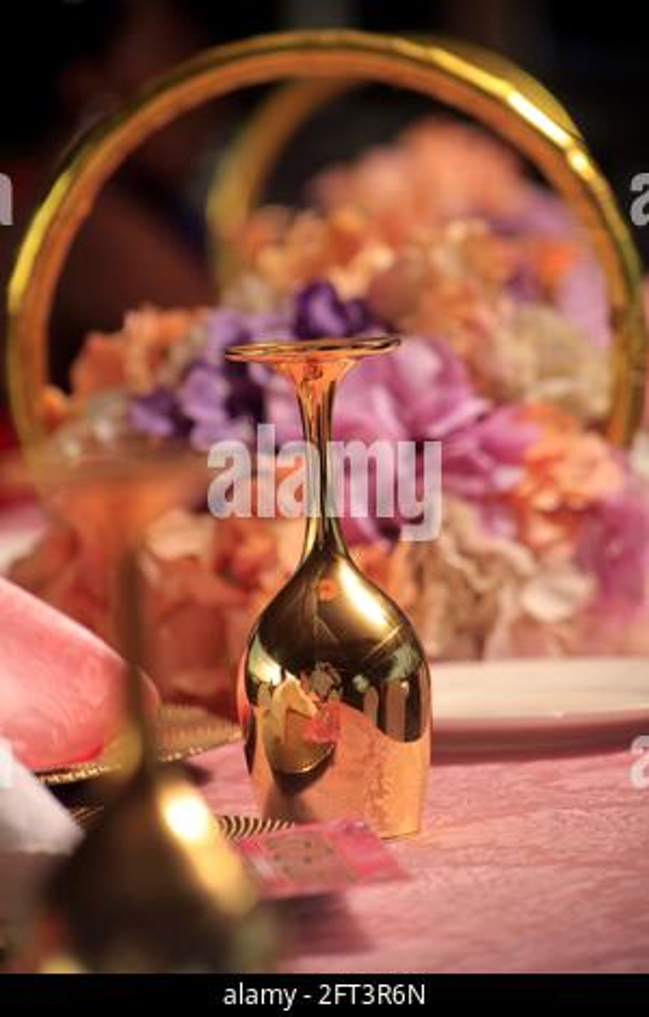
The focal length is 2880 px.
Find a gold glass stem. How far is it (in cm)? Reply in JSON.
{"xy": [319, 455], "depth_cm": 118.7}
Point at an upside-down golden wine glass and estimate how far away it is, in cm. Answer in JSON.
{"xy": [152, 812], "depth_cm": 100.9}
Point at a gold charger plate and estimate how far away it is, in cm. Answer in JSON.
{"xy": [169, 743], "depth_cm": 129.8}
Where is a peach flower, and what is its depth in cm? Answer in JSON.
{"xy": [561, 477], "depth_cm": 147.8}
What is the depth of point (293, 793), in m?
1.176
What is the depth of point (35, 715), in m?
1.242
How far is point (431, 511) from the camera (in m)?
1.441
